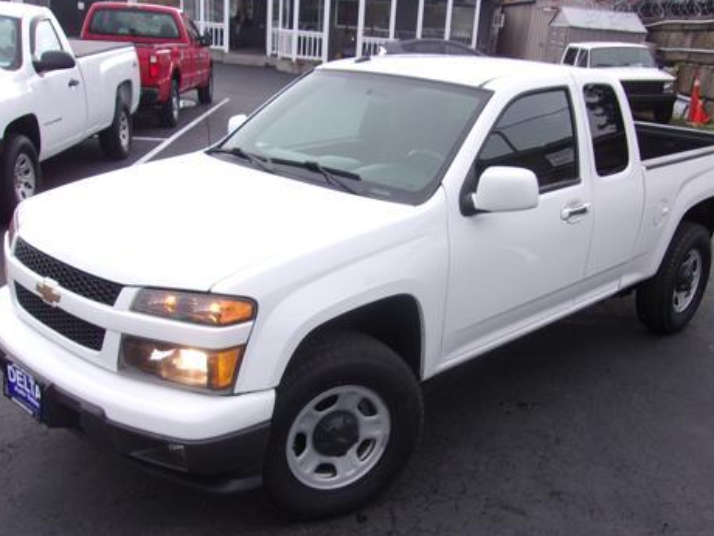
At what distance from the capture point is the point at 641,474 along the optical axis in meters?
3.64

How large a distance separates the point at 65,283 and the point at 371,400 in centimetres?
126

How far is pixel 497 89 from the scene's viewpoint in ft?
12.1

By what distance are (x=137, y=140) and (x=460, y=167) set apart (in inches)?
363

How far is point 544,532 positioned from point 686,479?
0.94 meters

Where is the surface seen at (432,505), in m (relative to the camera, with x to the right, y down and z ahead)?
(0.33, 1.03, 3.32)

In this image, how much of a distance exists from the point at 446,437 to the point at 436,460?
0.24m

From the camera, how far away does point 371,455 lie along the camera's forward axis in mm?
3234

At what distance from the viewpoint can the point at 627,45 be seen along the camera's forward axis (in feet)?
56.9

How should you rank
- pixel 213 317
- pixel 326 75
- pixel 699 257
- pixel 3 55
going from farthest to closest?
pixel 3 55
pixel 699 257
pixel 326 75
pixel 213 317

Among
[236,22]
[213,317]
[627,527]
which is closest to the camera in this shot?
[213,317]

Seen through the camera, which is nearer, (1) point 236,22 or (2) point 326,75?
(2) point 326,75

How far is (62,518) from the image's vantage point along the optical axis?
3128mm

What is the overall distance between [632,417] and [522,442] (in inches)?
30.2

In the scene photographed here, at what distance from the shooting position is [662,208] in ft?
15.6

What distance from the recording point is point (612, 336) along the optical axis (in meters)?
5.40

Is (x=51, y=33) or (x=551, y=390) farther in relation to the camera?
(x=51, y=33)

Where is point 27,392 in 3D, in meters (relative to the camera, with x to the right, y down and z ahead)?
(-1.26, 0.48, 2.99)

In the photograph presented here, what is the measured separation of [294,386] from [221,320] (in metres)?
0.40

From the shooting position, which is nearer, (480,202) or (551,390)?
(480,202)

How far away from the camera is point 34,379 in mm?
2916

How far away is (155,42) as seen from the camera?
43.6 feet

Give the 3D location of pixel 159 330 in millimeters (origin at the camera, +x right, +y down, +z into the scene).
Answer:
(-664, 210, 2618)
